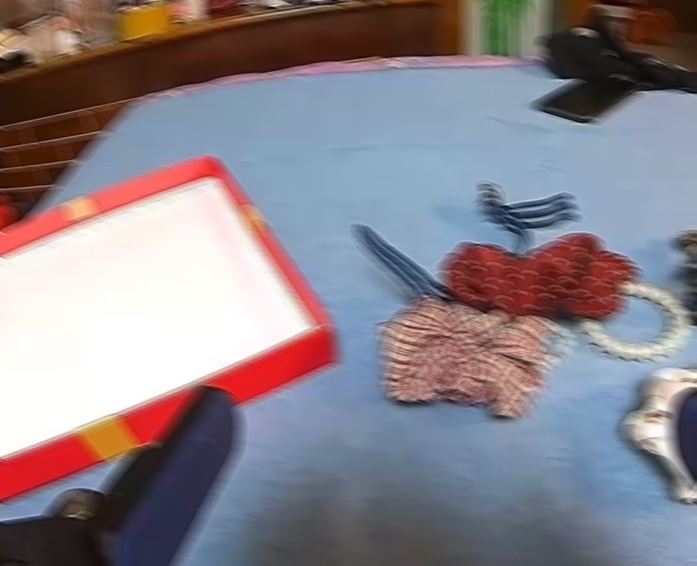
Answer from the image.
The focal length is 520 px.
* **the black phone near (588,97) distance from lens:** 562 mm
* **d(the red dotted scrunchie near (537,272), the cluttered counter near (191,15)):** 862 mm
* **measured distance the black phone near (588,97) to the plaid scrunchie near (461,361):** 480 mm
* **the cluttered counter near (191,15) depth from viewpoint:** 840 mm
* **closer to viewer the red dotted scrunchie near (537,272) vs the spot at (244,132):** The red dotted scrunchie near (537,272)
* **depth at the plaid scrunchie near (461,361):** 242 mm
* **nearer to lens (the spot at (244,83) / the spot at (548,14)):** The spot at (244,83)
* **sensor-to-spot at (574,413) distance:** 242 mm
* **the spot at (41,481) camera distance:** 235 mm
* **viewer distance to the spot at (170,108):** 696 mm
